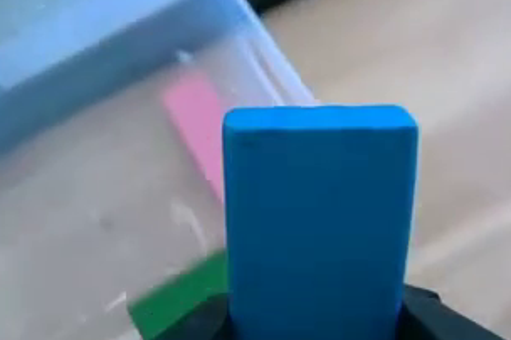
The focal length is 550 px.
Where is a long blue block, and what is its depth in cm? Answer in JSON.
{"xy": [321, 162], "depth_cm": 8.0}
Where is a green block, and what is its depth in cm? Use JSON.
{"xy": [157, 312], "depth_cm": 23.8}
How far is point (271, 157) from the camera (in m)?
0.08
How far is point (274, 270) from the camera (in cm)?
8.6
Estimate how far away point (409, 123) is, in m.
0.08
